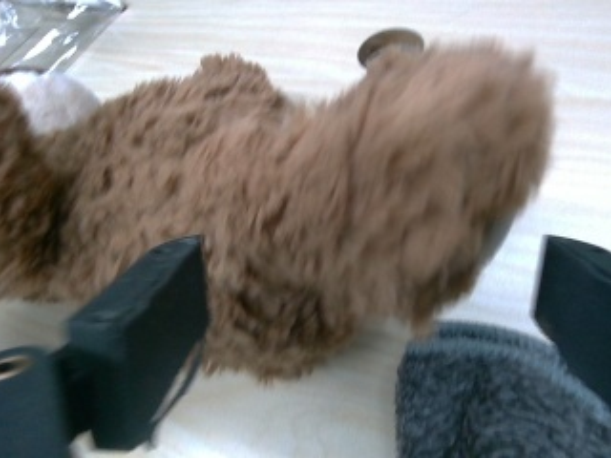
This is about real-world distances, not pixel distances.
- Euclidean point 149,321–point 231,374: 162 millimeters
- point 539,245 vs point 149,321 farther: point 539,245
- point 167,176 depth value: 165 millimeters
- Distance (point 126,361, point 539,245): 202 millimeters
